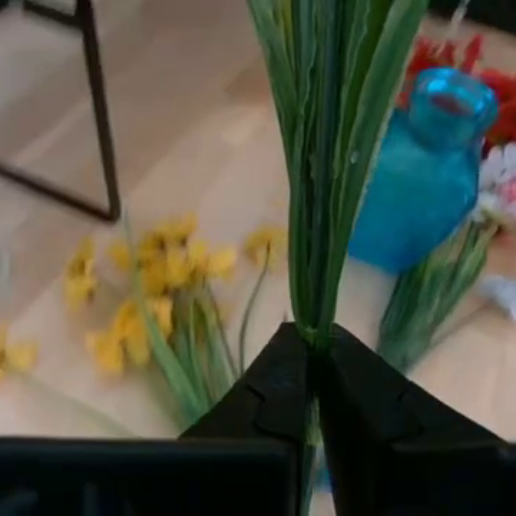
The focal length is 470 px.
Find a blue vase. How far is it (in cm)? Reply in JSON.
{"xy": [422, 188], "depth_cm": 25.7}
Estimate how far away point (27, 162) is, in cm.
34.8
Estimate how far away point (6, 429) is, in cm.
24.1
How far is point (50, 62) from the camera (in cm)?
42.0
